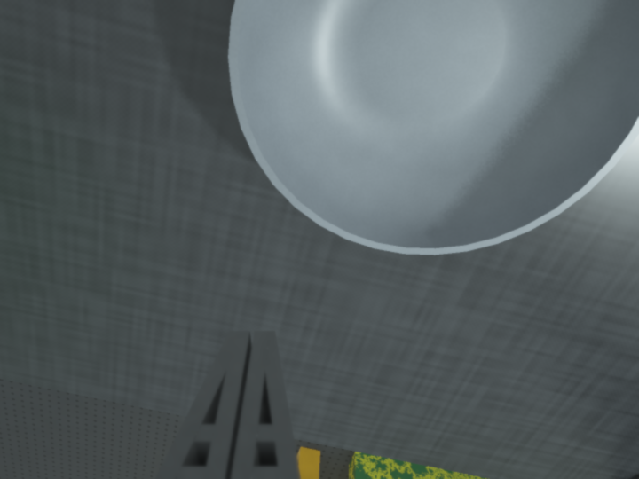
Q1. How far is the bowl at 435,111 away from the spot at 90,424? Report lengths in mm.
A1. 1423

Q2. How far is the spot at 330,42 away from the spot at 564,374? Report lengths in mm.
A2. 224

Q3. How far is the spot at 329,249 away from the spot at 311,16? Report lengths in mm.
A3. 109

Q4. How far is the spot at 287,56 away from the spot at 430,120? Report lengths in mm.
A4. 63

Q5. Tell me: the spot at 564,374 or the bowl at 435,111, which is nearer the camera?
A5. bowl at 435,111

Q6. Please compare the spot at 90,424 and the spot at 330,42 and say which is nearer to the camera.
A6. spot at 330,42

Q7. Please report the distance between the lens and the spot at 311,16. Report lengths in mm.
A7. 185

